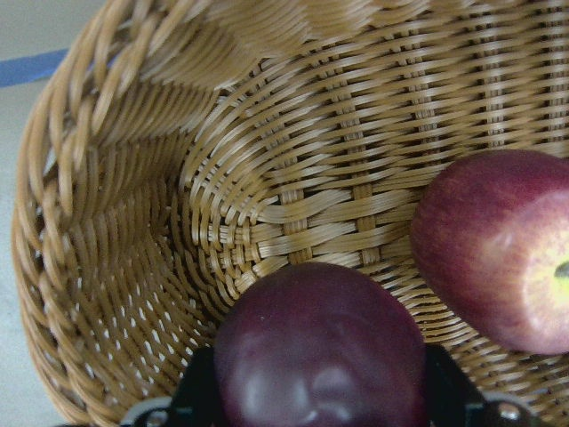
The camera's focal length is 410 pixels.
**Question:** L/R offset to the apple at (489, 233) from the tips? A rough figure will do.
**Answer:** The left/right displacement of the apple at (489, 233) relative to the tool tip is 57mm right.

